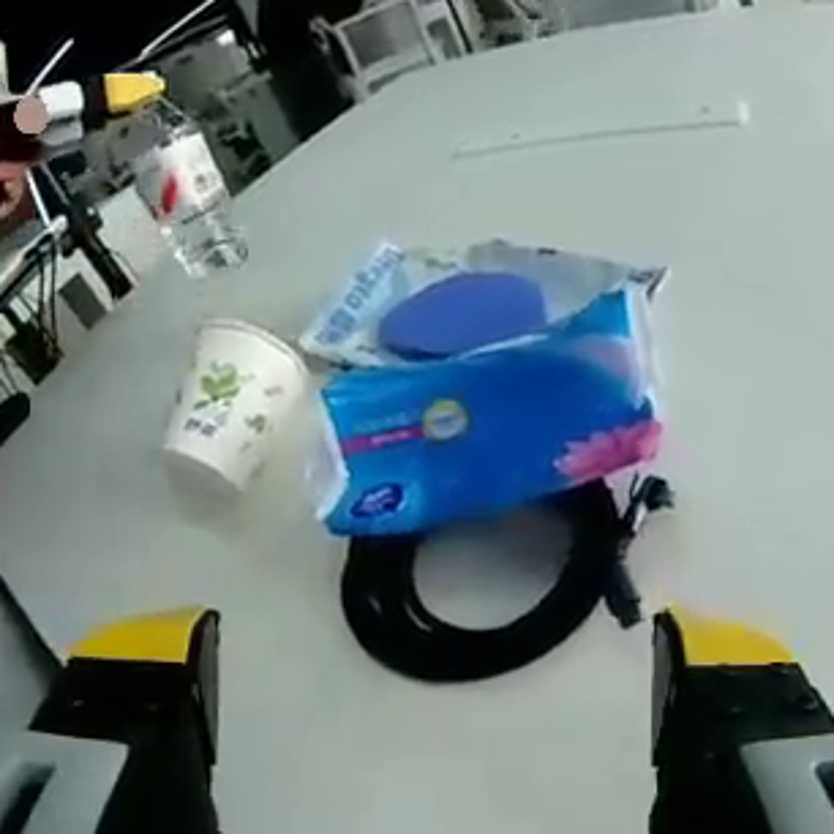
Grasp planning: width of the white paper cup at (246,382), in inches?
2.3in
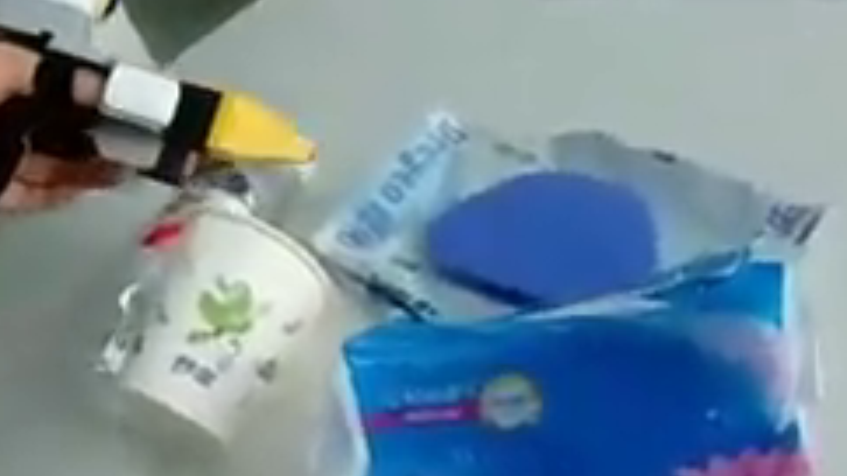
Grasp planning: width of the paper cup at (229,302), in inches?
2.5in
